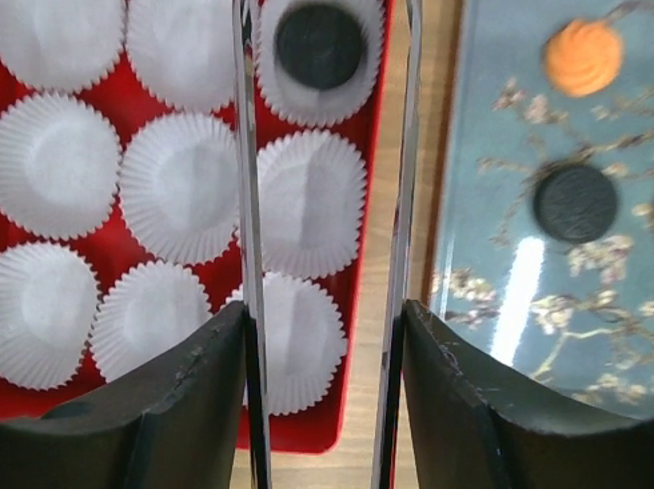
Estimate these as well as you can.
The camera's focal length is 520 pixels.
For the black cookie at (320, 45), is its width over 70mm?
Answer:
nope
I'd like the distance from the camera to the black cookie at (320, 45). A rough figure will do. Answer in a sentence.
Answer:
Seen from the camera, the black cookie at (320, 45) lies at a depth of 28cm.
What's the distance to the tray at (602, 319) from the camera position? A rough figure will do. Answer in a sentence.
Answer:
The camera sees the tray at (602, 319) at a depth of 31cm.
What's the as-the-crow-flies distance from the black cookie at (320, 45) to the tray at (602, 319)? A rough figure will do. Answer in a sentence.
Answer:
A string stretched from the black cookie at (320, 45) to the tray at (602, 319) would measure 23cm.
